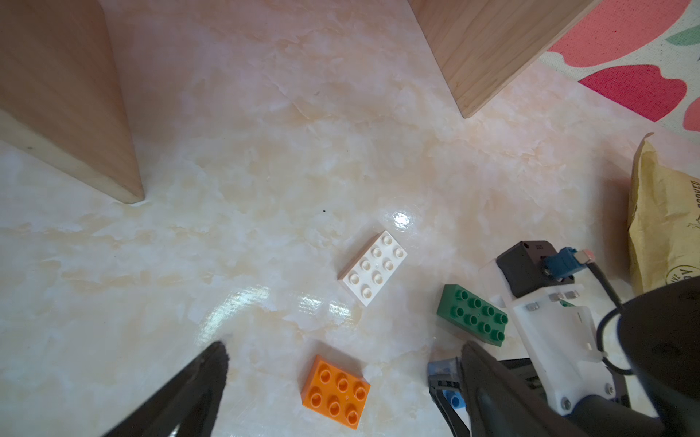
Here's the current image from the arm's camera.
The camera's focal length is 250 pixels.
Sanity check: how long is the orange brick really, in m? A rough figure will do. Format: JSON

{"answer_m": 0.05}

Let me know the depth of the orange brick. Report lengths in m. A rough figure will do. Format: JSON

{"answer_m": 0.20}

